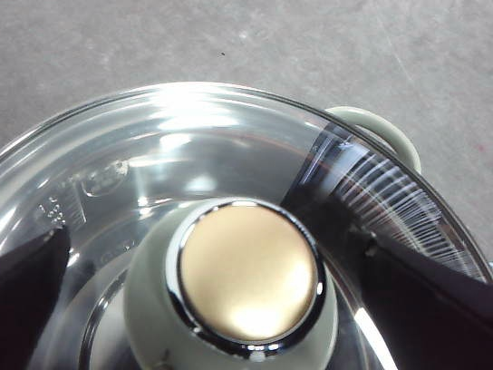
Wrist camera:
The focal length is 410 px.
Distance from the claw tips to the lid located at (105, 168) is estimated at 95 mm.
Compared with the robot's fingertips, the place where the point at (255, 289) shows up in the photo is lower.
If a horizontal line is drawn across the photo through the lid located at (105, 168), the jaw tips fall below it.
